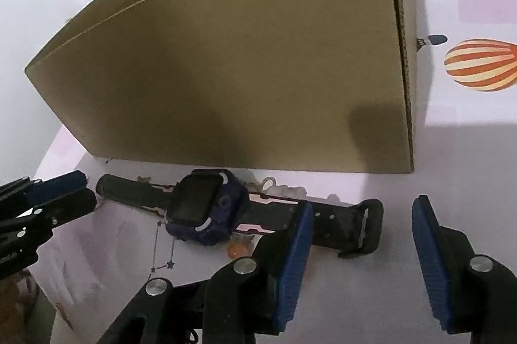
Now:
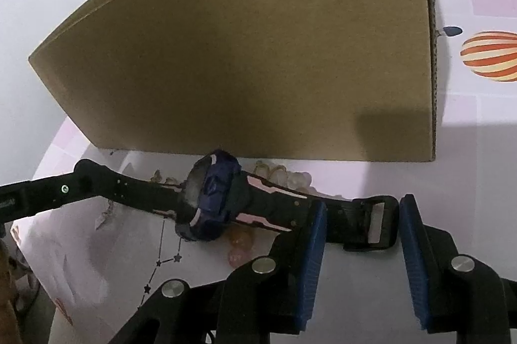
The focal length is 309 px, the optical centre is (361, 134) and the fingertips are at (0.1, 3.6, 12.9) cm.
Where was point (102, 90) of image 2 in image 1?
[95, 103]
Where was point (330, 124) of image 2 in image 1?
[312, 137]
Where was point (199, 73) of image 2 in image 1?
[185, 89]
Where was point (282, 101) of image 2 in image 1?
[264, 116]
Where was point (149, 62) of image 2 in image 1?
[137, 78]
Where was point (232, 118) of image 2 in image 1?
[220, 132]
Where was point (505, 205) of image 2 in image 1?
[483, 217]
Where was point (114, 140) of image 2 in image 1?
[109, 150]
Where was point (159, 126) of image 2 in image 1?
[152, 138]
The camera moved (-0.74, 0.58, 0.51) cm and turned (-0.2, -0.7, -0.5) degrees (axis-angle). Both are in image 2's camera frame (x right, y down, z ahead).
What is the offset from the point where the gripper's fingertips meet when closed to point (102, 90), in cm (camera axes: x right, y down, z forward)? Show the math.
Match in image 1: (95, 103)
Lens distortion: too large to triangulate
Depth ≈ 13.7 cm
Right of the camera ≈ -15.7 cm
Down from the camera ≈ -2.7 cm
From the fingertips = (right, down, depth) - fingertips = (-15.7, -2.7, 13.7) - (0.1, 3.6, 12.9) = (-15.8, -6.3, 0.8) cm
Between the fingers? no
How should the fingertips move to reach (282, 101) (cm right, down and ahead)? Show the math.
Match in image 1: (264, 116)
Lens distortion: small
Corrected for the turn = (264, 116) rotated by (0.2, 0.7, 0.5) degrees = (268, 114)
Shift in x = 268 - 282 = -14 px
Pixels from centre = 268 - 361 = -93 px
Depth = (focal length × move right - pixels from centre × move ahead) / shift = (309 × (-0.74) - (-93) × 0.51) / (-14) = (-228.66 - (-47.43)) / (-14) = -181.23 / (-14) = 12.9 cm
Right of the camera = (x - centre x) × depth / focal length = (282 - 361) × 12.9 / 309 = -3.3 cm
Down from the camera = (y - centre y) × depth / focal length = (101 - 134) × 12.9 / 309 = -1.4 cm
From the fingertips = (right, down, depth) - fingertips = (-3.3, -1.4, 12.9) - (0.1, 3.6, 12.9) = (-3.4, -5.0, 0.0) cm
Between the fingers? no
